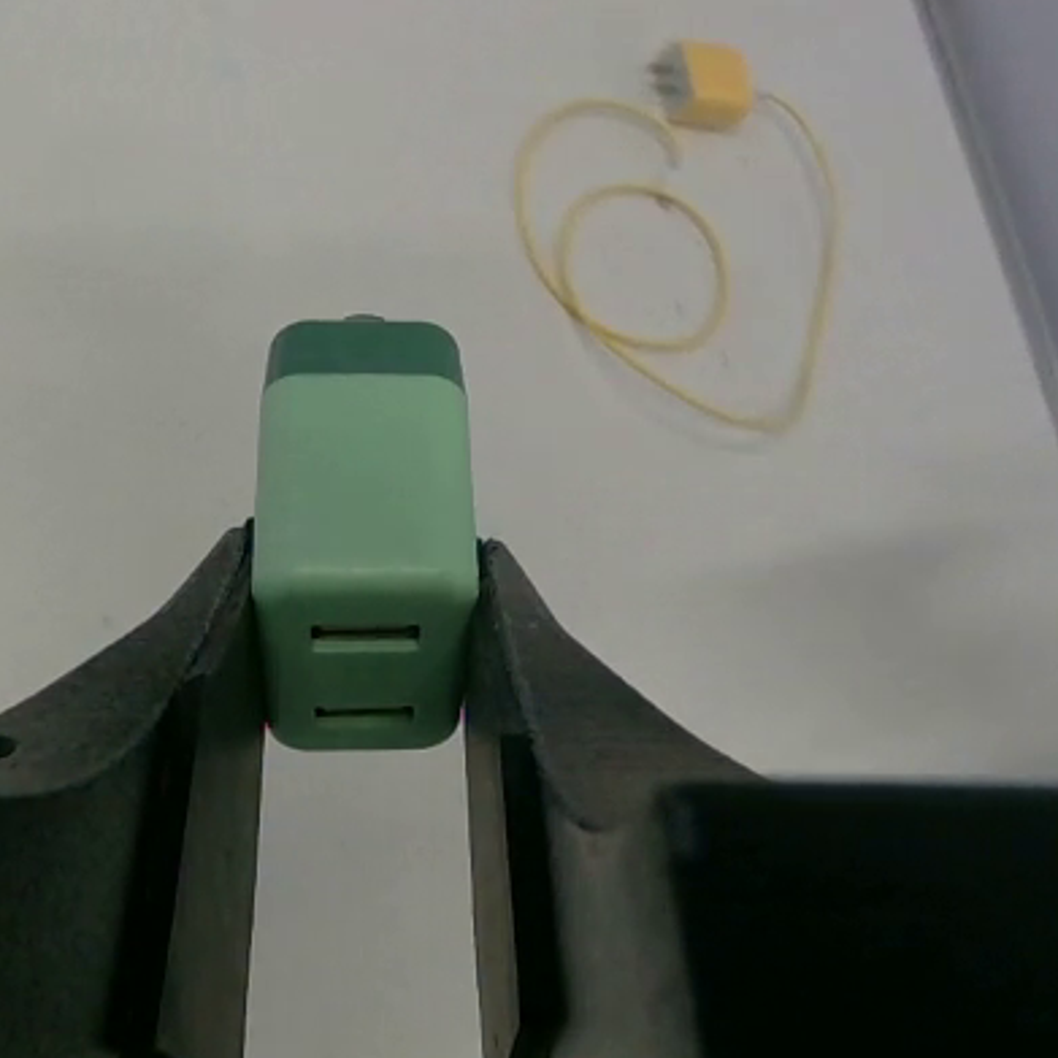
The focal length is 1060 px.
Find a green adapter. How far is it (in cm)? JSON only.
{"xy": [363, 510], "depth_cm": 12.2}
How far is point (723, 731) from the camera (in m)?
0.497
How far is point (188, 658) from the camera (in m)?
0.097
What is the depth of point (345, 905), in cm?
40.0
